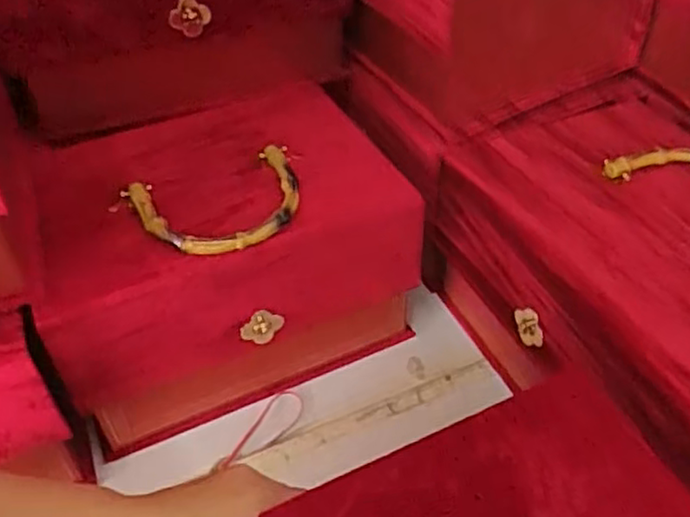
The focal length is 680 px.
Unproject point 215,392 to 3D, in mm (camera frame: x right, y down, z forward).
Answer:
(-111, 115, 588)

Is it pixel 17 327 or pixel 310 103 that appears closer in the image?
pixel 17 327

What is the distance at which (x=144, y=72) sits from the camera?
0.624m

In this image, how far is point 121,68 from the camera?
61.5cm

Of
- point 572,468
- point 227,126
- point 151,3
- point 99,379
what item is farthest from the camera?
point 227,126

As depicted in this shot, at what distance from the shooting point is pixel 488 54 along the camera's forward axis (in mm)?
616

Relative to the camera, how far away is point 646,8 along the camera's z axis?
24.52 inches

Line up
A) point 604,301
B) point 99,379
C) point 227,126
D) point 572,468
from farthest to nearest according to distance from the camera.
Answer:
point 227,126, point 99,379, point 604,301, point 572,468

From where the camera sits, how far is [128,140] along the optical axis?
2.041 ft

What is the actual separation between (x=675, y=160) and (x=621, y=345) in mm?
212

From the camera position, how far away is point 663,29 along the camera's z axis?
631 millimetres

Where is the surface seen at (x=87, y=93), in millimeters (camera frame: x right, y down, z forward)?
(-227, -146, 608)

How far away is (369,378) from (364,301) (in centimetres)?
8.5

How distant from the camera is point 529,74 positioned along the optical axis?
0.653 meters

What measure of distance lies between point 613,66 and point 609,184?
17.9 centimetres

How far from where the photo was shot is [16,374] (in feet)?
1.492

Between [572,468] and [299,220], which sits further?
[299,220]

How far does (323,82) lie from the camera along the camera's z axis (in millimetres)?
689

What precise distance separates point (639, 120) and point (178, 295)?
0.453m

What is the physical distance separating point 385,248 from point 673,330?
0.727 ft

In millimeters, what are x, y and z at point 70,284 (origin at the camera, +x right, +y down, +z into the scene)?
(-192, 19, 482)

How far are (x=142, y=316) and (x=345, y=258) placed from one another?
0.159m
